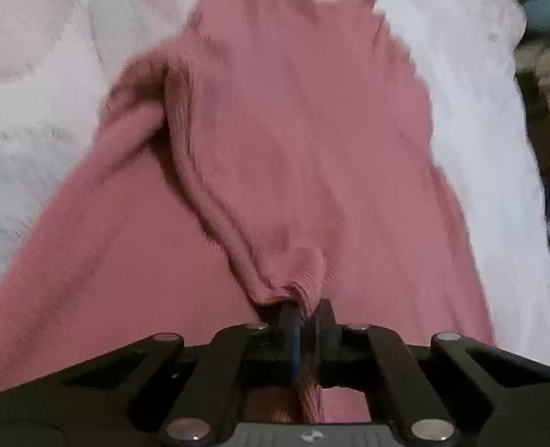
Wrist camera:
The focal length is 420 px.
### How far away does point <31, 115> sit from the point where this was shot, in cm? Return JSON.
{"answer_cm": 11}

### Of point <393, 64> and point <145, 258>, which one is farther from the camera? Return JSON.
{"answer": "point <393, 64>"}

### Give me the range from the camera to point <305, 162>. Answer in cm. Return JSON.
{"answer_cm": 19}

### How long would a straight line from point <341, 86> to point <393, 64> be, in cm? Return JSON.
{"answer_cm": 13}

